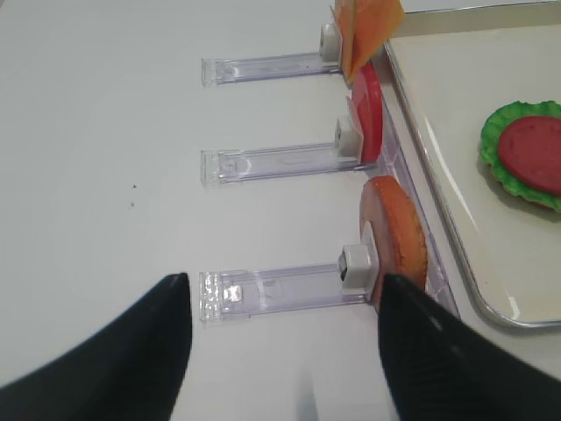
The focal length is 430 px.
end effector lateral offset to the tomato slice near [530, 140] = right: 219mm
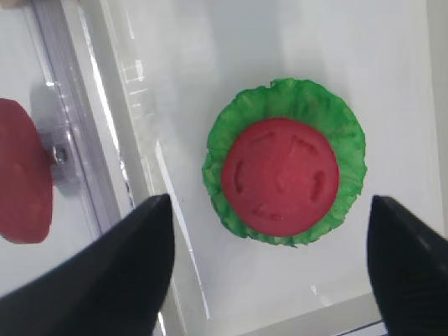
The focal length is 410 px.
end effector lateral offset to the tomato slice near [280, 174] = right: 8mm
